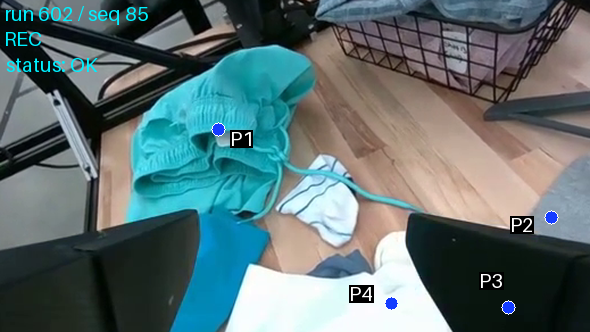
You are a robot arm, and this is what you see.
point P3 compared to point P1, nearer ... point P3
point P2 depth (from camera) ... 353 mm
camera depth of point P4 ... 339 mm
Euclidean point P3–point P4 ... 284 mm
